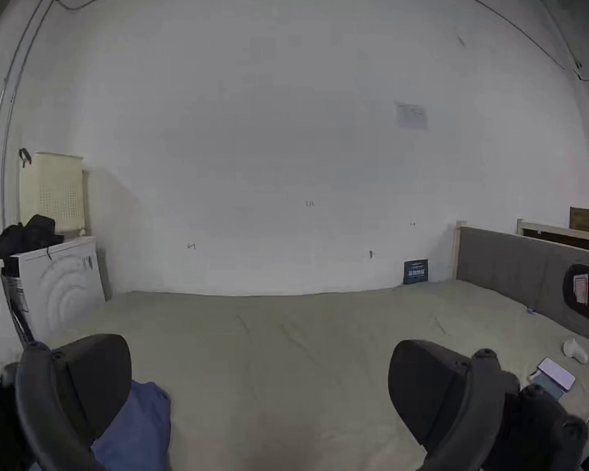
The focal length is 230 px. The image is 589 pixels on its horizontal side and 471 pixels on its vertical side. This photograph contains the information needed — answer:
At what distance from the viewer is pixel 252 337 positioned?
0.752m

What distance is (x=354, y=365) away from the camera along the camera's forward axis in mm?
587

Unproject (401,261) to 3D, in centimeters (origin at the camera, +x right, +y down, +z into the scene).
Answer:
(62.1, 15.0, 126.5)

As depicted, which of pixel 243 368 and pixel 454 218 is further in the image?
pixel 454 218

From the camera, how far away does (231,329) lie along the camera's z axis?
2.606 ft

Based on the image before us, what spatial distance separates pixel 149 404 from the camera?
1.195 feet

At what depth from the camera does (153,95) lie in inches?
40.64

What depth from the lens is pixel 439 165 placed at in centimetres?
122.1

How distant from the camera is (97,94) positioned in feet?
3.195

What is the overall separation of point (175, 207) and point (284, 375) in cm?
99.9

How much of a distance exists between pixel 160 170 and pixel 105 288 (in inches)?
33.90

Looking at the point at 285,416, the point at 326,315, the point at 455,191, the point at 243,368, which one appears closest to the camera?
the point at 285,416

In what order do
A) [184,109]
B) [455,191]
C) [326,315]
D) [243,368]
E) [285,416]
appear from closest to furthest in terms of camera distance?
[285,416]
[243,368]
[326,315]
[184,109]
[455,191]

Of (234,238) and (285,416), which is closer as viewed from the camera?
(285,416)

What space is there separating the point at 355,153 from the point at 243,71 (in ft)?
2.538

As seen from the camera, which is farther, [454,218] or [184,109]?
[454,218]

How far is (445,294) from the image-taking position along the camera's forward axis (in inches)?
39.14

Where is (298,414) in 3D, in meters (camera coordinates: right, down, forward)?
(0.023, 0.397, 0.419)

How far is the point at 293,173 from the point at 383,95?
0.734 metres

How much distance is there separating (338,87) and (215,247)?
1.121m

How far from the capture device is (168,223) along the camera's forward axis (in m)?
1.137

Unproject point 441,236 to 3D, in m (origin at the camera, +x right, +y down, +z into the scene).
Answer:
(0.912, 0.010, 1.271)

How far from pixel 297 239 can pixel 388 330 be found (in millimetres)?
634
